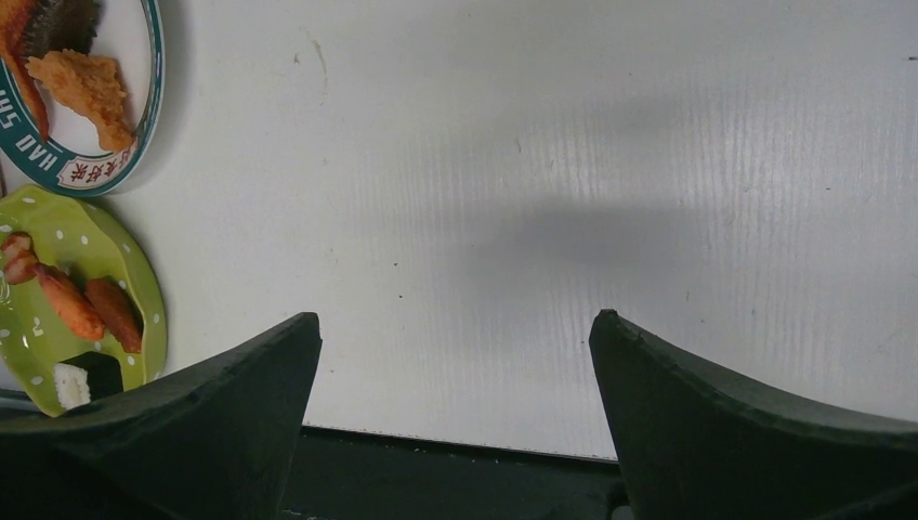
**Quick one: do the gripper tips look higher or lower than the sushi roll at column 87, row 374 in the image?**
In the image, the gripper tips appear higher than the sushi roll at column 87, row 374.

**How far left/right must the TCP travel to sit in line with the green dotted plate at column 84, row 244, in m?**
For the green dotted plate at column 84, row 244: 0.286 m left.

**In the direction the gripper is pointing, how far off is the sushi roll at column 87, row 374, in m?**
Around 0.075 m forward.

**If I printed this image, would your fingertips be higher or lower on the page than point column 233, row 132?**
The fingertips are lower in the image.

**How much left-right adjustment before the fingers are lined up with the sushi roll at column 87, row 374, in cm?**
Something like 27.7 cm left.

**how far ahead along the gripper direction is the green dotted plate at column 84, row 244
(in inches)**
Around 6.1 in to go.

